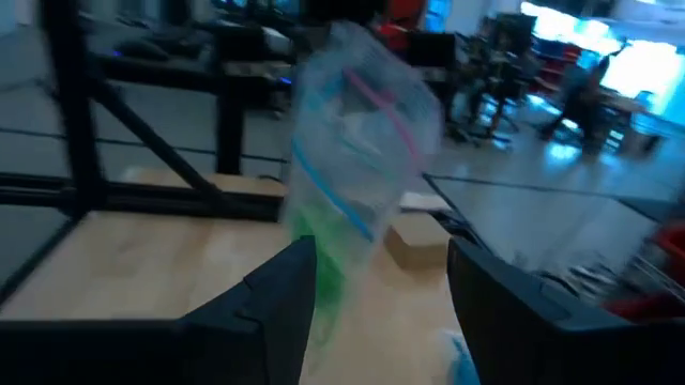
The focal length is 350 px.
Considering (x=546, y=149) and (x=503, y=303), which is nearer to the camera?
(x=503, y=303)

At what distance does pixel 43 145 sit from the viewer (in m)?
2.251

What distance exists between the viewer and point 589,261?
2.313 meters

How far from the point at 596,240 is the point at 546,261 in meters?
0.752

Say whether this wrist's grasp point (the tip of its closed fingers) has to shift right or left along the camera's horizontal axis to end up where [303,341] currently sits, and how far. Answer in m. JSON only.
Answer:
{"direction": "left", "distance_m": 0.022}

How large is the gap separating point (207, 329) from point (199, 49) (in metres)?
1.147

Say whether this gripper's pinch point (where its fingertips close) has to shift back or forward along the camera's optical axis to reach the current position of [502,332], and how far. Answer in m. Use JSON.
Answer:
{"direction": "back", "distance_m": 0.037}

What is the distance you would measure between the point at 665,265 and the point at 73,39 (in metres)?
1.513

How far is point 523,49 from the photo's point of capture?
13.349 feet

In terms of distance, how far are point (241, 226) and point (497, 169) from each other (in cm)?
356.1

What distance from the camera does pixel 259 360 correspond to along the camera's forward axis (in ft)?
0.197

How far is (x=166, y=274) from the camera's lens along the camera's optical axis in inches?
19.65

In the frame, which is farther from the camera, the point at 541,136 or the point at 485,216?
the point at 541,136

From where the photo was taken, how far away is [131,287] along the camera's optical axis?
18.32 inches

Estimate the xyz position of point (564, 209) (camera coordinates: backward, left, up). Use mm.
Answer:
(-3073, -1951, -137)

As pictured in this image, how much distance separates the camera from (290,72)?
270mm

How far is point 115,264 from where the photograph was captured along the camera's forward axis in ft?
1.621

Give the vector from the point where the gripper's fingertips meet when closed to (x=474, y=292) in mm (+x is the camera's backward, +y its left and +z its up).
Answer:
(25, -21, -6)

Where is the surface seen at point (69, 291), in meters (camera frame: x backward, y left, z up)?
(-0.439, 0.357, -0.126)

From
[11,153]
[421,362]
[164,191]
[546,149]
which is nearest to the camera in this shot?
[421,362]

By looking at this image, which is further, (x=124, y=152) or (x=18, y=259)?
(x=124, y=152)

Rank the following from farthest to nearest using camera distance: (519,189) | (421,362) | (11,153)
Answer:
(519,189), (11,153), (421,362)

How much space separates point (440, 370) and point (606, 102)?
5.518 metres

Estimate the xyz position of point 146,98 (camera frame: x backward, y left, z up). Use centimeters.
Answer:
(-352.3, 206.2, 97.5)

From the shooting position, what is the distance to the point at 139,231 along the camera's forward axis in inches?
22.50

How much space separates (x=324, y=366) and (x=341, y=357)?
2.6 cm

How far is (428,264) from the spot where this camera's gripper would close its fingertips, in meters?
0.552
